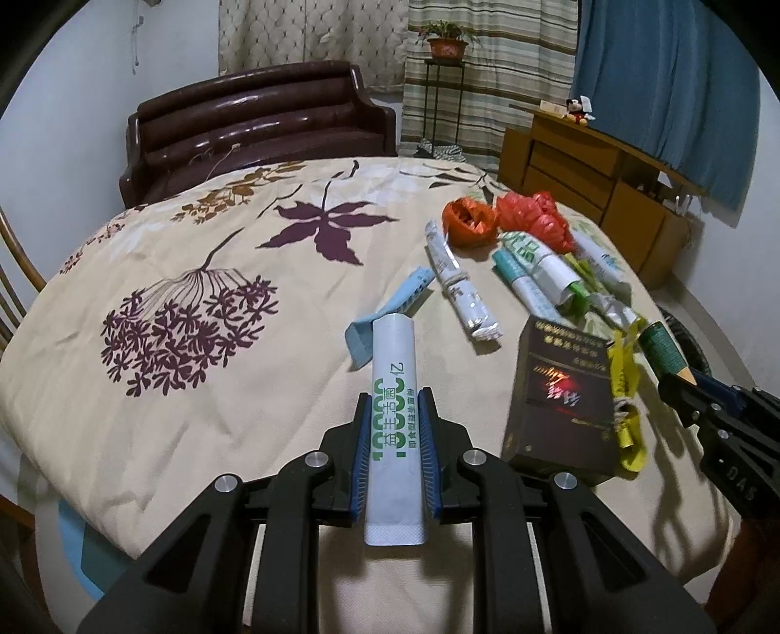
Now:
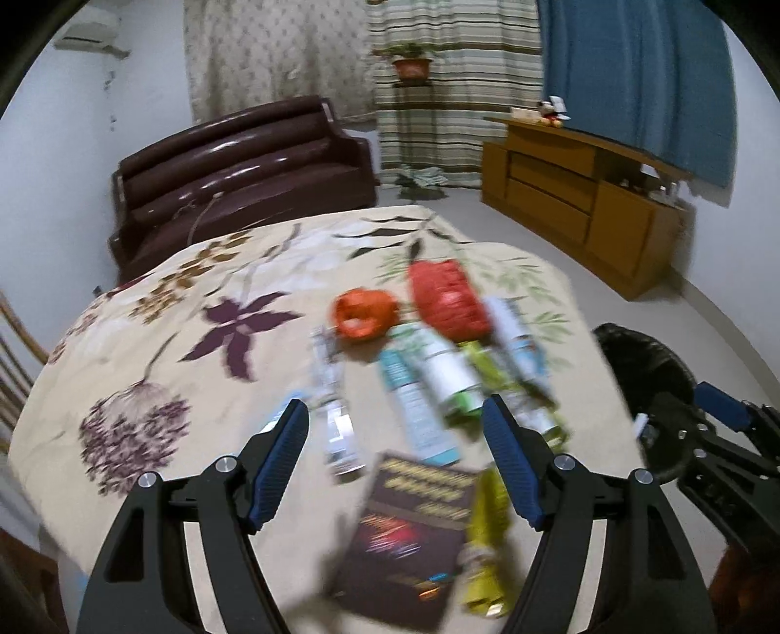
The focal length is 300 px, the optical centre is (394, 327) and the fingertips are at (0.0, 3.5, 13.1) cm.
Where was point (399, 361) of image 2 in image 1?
[513, 258]
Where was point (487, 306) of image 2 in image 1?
[571, 233]
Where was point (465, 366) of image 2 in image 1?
[570, 268]
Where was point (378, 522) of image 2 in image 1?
[547, 372]
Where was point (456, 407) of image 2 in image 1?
[571, 295]
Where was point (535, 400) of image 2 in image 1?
[619, 302]
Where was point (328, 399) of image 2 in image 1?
[459, 278]
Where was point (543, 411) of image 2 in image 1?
[629, 309]
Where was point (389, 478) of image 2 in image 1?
[545, 335]
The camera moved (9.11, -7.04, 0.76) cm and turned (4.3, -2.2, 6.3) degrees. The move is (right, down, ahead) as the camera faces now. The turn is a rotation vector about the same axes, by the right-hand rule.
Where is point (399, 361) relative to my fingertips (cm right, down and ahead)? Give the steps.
In image 1: (513, 258)
Lens distortion: too large to triangulate
Depth ≈ 20.7 cm
Right of the camera = (x − centre x) × depth / focal length = (399 − 394) × 20.7 / 300 = 0.3 cm
Down from the camera = (y − centre y) × depth / focal length = (361 − 327) × 20.7 / 300 = 2.3 cm
Offset = (right, down, depth) − fingertips = (0.3, 2.3, 20.7) − (0.0, 3.5, 13.1) = (0.3, -1.2, 7.6) cm
Between the fingers? no
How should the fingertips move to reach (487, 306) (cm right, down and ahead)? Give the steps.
In image 1: (571, 233)
Lens distortion: too large to triangulate
Depth ≈ 23.0 cm
Right of the camera ≈ 7.4 cm
Down from the camera ≈ -1.7 cm
Offset = (right, down, depth) − fingertips = (7.4, -1.7, 23.0) − (0.0, 3.5, 13.1) = (7.4, -5.2, 9.9) cm
Between the fingers? no
